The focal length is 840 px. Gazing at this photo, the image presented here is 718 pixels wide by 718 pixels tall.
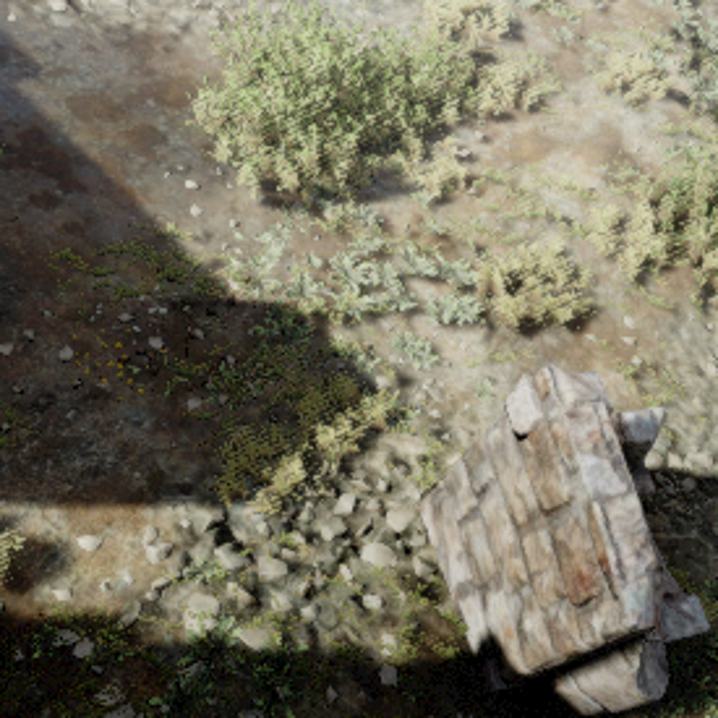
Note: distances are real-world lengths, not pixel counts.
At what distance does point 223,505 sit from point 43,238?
2664 mm

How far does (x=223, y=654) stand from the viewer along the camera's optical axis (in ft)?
15.9

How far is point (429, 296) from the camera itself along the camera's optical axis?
7205 mm

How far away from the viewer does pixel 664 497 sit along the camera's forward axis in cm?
607

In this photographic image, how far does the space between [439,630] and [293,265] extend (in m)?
3.32

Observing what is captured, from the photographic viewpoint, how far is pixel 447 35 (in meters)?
9.18

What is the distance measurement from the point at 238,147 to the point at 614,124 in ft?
12.5

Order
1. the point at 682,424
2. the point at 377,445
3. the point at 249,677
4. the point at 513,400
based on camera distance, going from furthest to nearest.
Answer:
1. the point at 682,424
2. the point at 377,445
3. the point at 249,677
4. the point at 513,400

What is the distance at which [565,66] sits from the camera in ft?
30.0

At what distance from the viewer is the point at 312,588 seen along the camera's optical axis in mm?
5146

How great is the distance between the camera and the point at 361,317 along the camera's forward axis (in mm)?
6766

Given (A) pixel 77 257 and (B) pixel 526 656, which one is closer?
(B) pixel 526 656

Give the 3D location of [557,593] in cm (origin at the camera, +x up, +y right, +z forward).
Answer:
(-118, 101, 410)

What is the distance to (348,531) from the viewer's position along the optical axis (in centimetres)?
551

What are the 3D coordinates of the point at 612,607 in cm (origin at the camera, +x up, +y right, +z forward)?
(-112, 115, 367)

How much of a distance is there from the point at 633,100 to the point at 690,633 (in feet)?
19.5

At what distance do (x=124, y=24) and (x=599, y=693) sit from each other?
744 cm

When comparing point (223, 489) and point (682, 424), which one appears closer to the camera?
point (223, 489)

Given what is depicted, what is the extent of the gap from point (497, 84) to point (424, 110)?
3.51ft

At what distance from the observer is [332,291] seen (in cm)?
704

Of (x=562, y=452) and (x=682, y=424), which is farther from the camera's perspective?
(x=682, y=424)

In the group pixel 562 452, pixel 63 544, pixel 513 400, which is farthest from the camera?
pixel 63 544

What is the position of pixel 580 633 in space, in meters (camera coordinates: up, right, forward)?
(-1.32, 1.08, 3.93)
